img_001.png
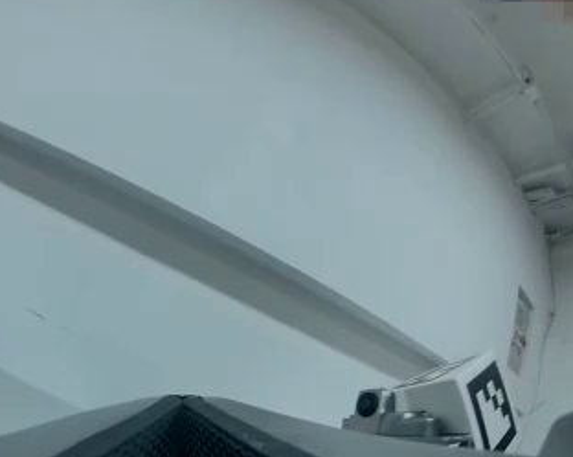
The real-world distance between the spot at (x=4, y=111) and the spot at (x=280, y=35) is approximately 1.039 metres.
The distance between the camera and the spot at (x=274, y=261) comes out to 0.835 metres.
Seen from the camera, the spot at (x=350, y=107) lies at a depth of 1.146 metres.
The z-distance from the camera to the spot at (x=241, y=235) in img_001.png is 0.789 metres.
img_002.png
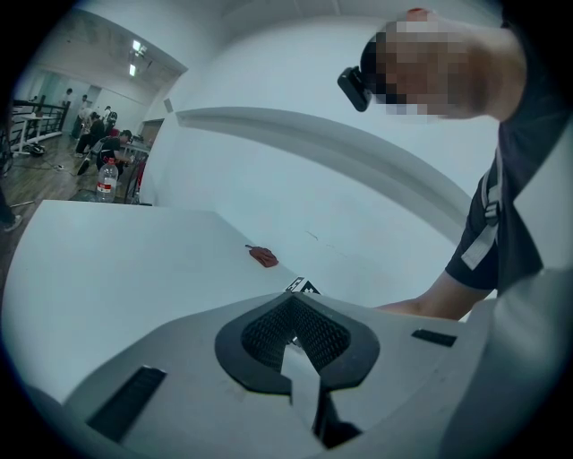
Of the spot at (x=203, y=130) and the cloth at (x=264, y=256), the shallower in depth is the cloth at (x=264, y=256).
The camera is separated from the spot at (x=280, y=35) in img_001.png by 1.064 metres.
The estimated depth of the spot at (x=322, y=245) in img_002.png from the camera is 0.621 metres.
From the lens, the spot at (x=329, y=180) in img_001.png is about 0.998 metres away.
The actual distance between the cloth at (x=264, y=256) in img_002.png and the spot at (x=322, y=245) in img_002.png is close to 0.286 metres.
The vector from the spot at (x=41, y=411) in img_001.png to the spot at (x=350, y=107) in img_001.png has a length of 1.478 metres.
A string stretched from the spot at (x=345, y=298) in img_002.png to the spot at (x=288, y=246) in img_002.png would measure 0.379 metres.
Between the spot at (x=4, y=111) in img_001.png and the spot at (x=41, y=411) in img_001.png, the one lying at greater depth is the spot at (x=4, y=111) in img_001.png.
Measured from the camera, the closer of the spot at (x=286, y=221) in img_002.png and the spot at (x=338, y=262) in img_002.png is the spot at (x=338, y=262) in img_002.png.
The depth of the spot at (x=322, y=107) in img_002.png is 0.456 metres.
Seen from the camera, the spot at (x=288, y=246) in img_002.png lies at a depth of 0.684 metres.
